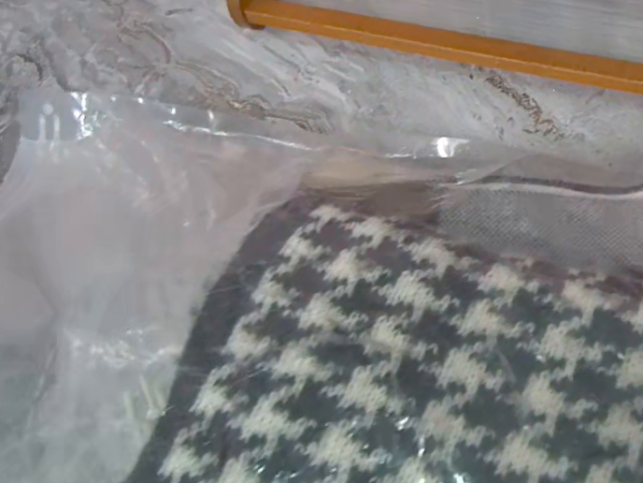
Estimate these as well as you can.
What's the depth of point (515, 410) in this frame, in inches? Format: JSON
=> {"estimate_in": 7.3}
Is point (291, 402) out past 3.7 inches from the camera? Format: JSON
=> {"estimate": true}
Relative to the camera, is point (262, 118) farther off than point (42, 84)? Format: JSON
=> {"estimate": false}
